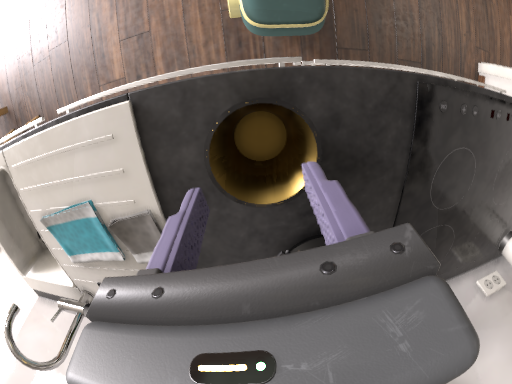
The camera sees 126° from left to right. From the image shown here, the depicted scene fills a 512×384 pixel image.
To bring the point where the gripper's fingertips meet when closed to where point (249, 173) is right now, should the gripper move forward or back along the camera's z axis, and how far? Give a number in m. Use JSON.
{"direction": "forward", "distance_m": 0.164}

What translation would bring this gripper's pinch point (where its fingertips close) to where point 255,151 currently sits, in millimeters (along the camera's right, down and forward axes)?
(1, -56, 180)

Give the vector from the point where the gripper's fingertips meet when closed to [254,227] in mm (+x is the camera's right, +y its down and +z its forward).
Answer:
(-1, 65, 254)

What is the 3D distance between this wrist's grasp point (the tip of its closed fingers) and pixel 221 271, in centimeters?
9.2

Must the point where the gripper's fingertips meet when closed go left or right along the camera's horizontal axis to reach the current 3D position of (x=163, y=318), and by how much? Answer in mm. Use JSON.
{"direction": "left", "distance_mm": 24}

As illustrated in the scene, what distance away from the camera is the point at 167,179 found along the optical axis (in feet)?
1.169

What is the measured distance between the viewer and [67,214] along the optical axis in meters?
0.374

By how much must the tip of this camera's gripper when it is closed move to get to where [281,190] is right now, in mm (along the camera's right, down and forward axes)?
(34, 1, 139)

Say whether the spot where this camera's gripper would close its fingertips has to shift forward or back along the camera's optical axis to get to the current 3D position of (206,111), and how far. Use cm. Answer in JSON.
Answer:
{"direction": "forward", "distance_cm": 15.3}

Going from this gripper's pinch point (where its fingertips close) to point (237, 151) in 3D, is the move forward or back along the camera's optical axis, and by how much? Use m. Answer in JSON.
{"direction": "forward", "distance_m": 0.174}

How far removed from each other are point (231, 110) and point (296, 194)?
123 millimetres

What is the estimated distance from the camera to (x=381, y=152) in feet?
1.112

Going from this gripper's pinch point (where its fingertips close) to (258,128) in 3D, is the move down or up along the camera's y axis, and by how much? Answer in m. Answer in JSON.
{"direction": "up", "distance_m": 0.086}

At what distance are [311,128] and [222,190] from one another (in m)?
0.123

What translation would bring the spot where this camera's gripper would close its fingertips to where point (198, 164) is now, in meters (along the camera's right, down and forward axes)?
(-0.086, -0.039, 0.193)

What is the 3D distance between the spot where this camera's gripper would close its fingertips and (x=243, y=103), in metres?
0.110

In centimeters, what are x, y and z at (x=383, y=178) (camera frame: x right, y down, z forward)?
(22.2, -2.3, 36.3)

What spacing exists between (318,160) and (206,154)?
12.4 centimetres

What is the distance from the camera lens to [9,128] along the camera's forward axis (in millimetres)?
1076

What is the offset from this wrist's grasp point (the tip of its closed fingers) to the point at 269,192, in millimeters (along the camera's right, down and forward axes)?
(19, 3, 142)
